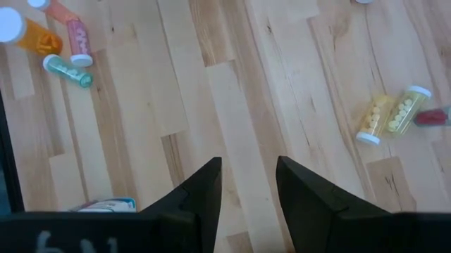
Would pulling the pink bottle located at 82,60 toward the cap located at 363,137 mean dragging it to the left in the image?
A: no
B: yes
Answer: A
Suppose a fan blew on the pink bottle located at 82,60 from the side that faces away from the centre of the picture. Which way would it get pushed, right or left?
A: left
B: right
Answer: B
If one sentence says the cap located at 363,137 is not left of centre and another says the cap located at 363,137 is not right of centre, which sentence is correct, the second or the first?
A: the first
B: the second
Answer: A
